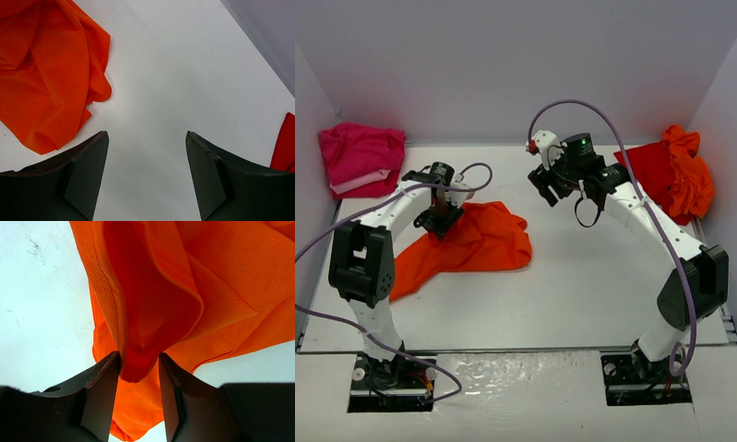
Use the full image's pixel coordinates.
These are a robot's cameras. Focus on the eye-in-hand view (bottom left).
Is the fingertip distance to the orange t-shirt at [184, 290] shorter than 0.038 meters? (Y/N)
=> N
